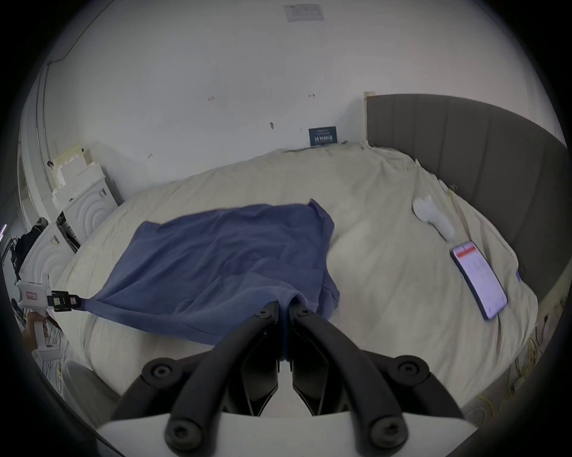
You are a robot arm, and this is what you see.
I want to know how far the spot at pixel (245, 154) is from the camera. Answer in a sentence.
The depth is 40.5 inches.
depth of the spot at pixel (174, 138)
Answer in a sentence.
The camera is 36.0 inches from the spot at pixel (174, 138).
is the spot at pixel (215, 115) further away than 50 inches from cam
Return a boolean.
False
I want to know how far the spot at pixel (303, 174) is from the camera. Answer in a sentence.
I'd say 22.2 inches.
How much distance separates the camera from the spot at pixel (330, 173)? Answer in a sentence.
Its depth is about 21.0 inches.
Along the viewing direction, how far away is the spot at pixel (381, 122)? Tell me briefly.
Maybe 25.2 inches.
